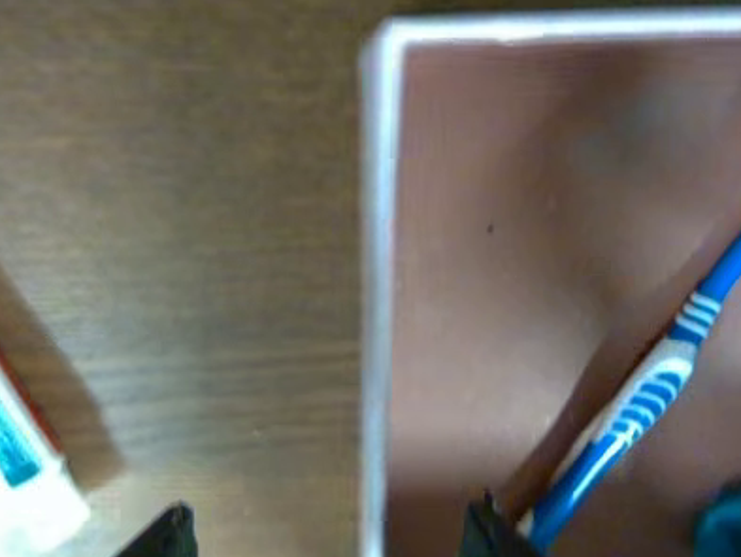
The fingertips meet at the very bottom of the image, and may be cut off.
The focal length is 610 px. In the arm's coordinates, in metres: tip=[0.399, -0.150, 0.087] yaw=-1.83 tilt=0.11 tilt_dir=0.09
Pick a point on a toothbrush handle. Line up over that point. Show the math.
Toothbrush handle: at (647, 393)
Going straight down, the gripper lands at: (339, 323)
Error right in the picture ≈ 0.093 m
Error up in the picture ≈ -0.019 m
Picture right, in the arm's axes = (cos(yaw), sin(yaw)) = (cos(-1.83), sin(-1.83)) = (-0.256, -0.967)
Picture up, in the arm's axes = (-sin(yaw), cos(yaw)) = (0.967, -0.256)
Move = error right × picture right + error up × picture up = 0.093 × (-0.256, -0.967) + (-0.019) × (0.967, -0.256) = (-0.042, -0.085) m
Goal = tip + move = (0.399, -0.150) + (-0.042, -0.085) = (0.357, -0.235) m
Length of the move = √((-0.042)² + (-0.085)²) = 0.095 m
Lined up before moving (within 0.02 m)? 0.095 ≥ 0.02, so no
